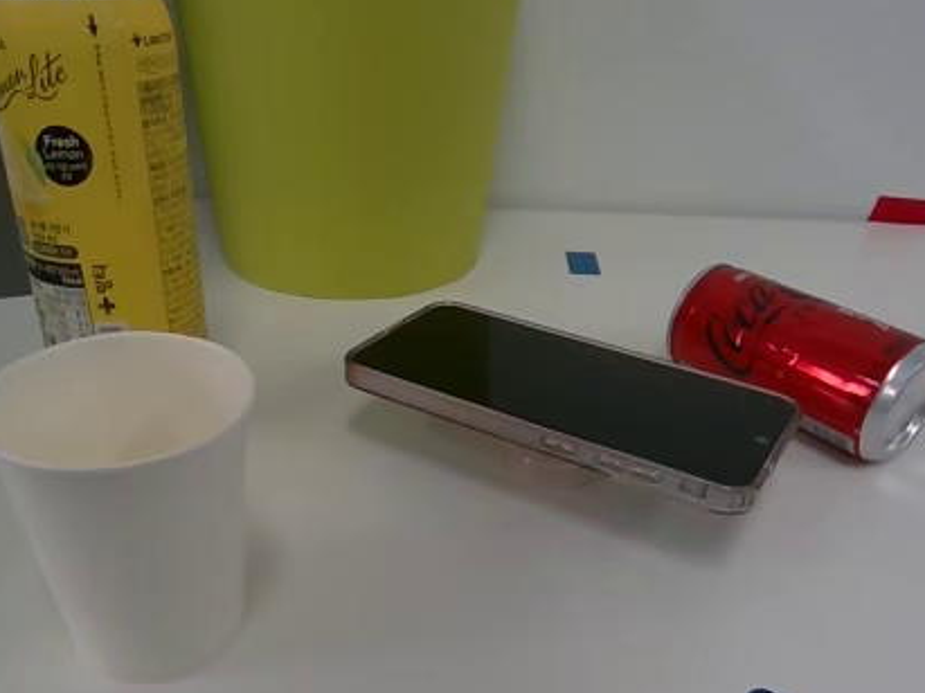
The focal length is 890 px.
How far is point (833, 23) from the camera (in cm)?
55.9
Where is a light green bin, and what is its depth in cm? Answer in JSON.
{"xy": [347, 10], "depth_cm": 39.8}
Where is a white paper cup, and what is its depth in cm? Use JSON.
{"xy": [129, 484], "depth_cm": 20.5}
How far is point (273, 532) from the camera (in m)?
0.317
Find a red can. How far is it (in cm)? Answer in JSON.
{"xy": [858, 385], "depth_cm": 34.3}
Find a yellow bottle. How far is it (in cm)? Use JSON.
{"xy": [82, 75], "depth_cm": 27.7}
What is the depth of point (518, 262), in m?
0.544
